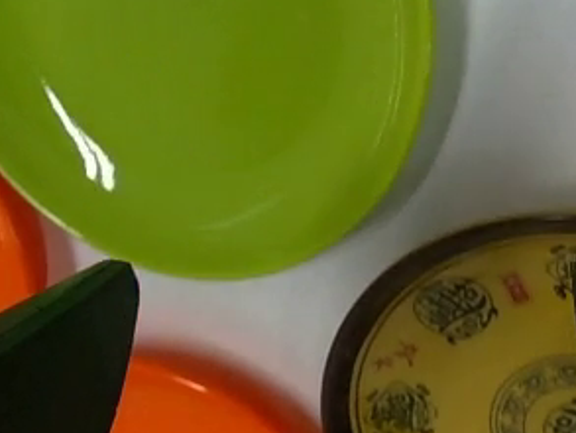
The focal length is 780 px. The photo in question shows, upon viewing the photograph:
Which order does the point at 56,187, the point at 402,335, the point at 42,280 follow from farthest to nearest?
1. the point at 42,280
2. the point at 56,187
3. the point at 402,335

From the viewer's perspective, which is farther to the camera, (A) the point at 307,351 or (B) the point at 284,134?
(A) the point at 307,351

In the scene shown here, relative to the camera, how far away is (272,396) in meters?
0.265

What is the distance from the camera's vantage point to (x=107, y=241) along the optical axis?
246 mm

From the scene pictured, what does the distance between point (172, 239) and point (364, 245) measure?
58 millimetres

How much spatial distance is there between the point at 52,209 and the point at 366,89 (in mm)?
109

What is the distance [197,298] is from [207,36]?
8.8 centimetres

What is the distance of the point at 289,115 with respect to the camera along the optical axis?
0.213 m

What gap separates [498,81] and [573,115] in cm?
2.0

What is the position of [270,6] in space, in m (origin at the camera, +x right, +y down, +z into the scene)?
(-0.005, -0.055, 0.203)

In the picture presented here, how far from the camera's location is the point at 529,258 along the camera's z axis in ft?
0.653

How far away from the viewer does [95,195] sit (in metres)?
0.246

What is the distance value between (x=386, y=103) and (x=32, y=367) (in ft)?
0.377

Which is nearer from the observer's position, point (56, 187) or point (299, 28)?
point (299, 28)

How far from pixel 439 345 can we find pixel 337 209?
52mm

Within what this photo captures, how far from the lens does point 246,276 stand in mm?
228

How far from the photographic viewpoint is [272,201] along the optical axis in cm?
22.4

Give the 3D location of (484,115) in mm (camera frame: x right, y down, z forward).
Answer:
(51, -26, 196)

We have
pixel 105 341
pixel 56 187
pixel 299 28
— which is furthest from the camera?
pixel 56 187

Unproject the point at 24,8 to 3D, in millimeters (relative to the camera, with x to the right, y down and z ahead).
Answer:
(-76, -61, 232)

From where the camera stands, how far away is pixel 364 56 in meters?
0.195

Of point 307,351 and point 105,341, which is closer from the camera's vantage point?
point 105,341

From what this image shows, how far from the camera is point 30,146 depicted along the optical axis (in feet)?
0.806
